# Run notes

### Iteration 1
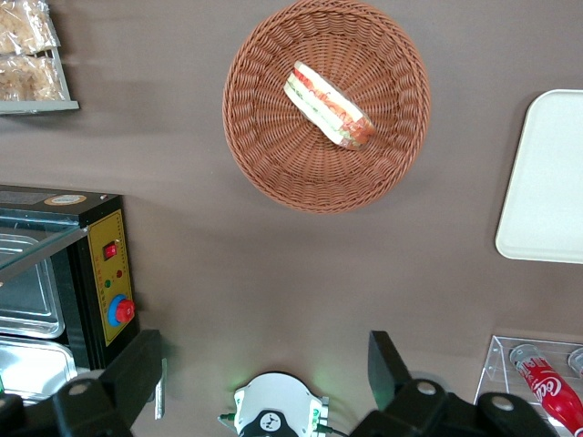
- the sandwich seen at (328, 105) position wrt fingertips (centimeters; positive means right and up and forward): [5.8, 15.4, 31.9]
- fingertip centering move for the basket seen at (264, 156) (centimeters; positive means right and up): [-3.3, 9.1]

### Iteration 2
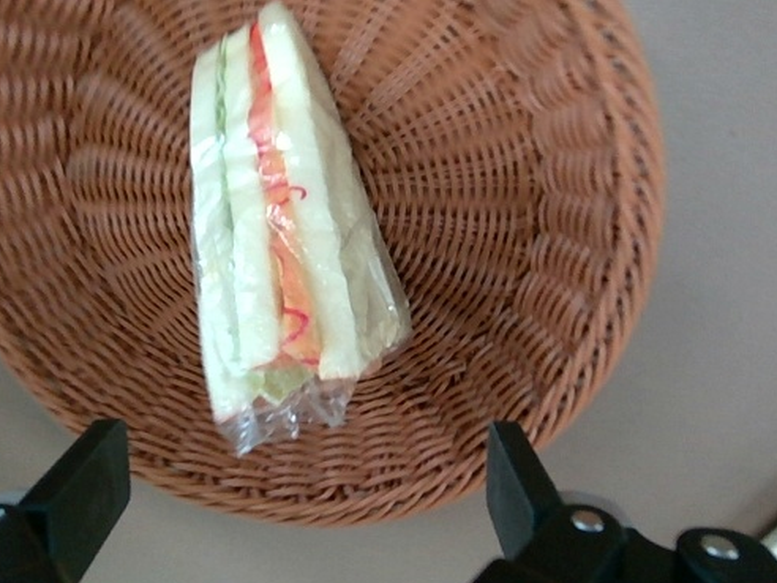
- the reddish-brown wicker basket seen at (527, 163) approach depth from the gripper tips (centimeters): 11.2

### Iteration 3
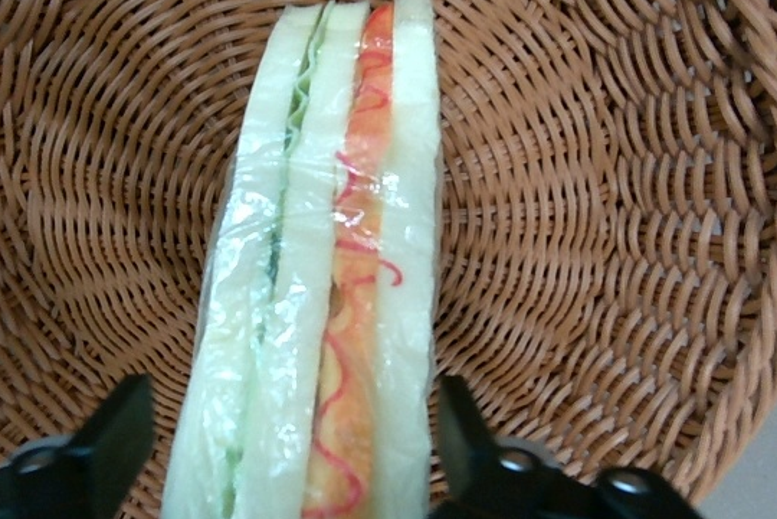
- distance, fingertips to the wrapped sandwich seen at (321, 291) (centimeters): 5.7
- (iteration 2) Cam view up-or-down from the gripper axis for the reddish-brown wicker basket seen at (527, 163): up
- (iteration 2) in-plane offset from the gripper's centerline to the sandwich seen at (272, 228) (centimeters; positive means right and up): [-1.5, 4.8]
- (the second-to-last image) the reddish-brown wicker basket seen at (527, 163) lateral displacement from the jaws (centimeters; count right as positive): 8.6
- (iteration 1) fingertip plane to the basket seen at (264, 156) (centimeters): 42.8
